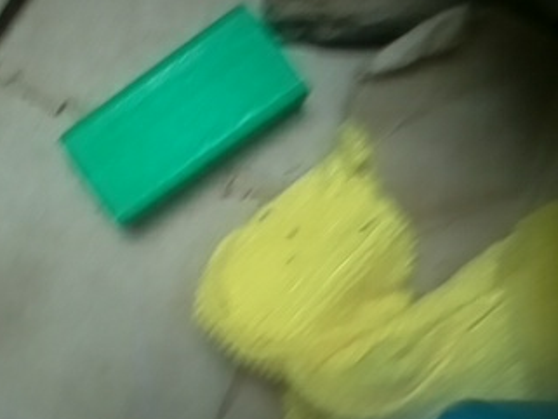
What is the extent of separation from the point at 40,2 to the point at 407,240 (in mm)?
121

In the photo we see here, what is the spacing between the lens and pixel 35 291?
0.15 metres

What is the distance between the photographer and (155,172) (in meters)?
0.14

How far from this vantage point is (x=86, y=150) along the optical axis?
143 millimetres

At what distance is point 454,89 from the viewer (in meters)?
0.16

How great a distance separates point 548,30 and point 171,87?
99 mm

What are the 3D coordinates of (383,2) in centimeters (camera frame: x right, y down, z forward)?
(2.7, -5.4, 15.8)

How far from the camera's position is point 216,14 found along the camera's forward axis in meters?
0.16

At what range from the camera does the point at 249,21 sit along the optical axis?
5.91 inches

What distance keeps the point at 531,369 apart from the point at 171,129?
0.327ft

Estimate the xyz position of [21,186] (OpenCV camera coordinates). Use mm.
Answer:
(-72, -7, 154)

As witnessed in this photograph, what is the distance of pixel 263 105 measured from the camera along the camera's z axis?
15.0cm

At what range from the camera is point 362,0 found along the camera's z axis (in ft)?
0.52

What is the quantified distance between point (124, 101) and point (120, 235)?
0.122 ft

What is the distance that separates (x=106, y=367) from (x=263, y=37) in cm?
9.8

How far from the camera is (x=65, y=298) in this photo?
0.15m

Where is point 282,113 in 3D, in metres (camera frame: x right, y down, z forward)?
(0.001, -0.025, 0.153)
